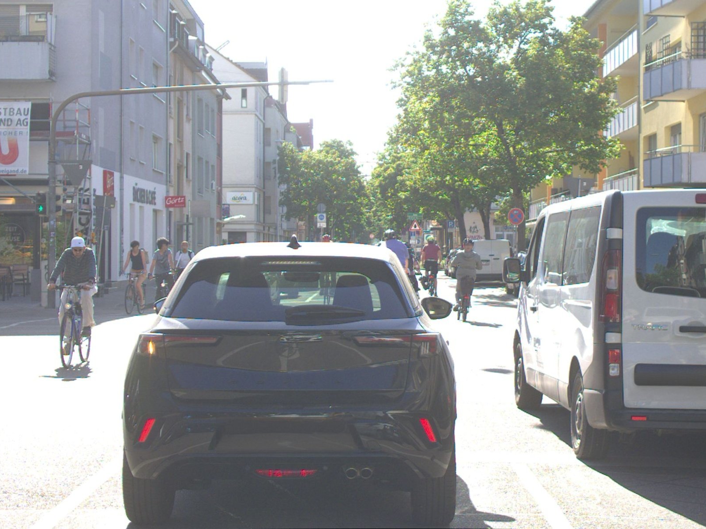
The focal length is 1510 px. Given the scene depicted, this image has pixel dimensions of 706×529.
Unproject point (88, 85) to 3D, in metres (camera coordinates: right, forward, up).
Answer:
(-7.83, 44.89, 5.27)

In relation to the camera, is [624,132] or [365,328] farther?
[624,132]

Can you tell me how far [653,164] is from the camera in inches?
2253

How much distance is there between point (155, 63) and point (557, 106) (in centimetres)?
1487

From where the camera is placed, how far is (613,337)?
32.6 feet

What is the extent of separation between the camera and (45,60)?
1717 inches

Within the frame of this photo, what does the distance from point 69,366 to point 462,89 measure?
34.6 m

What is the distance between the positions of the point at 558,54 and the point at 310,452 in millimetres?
44934

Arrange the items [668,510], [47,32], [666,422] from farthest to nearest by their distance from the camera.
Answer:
[47,32], [666,422], [668,510]

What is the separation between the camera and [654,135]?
5712 cm

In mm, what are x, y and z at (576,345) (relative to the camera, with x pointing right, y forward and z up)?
(1715, 11575, -622)

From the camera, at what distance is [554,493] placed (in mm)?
9404

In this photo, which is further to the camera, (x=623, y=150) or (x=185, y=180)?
(x=185, y=180)

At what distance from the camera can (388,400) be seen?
7520 millimetres

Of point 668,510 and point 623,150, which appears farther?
point 623,150

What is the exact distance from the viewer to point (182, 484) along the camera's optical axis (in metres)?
7.54

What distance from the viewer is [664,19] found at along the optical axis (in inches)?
2207

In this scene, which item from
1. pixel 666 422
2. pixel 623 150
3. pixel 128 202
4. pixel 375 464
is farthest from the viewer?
pixel 623 150

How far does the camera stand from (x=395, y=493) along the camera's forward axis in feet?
25.9

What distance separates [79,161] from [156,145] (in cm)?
1747

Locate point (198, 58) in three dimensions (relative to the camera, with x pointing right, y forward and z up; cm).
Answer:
(-682, 6690, 905)

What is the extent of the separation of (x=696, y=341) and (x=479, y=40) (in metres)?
43.8

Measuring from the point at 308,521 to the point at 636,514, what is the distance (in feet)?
6.43
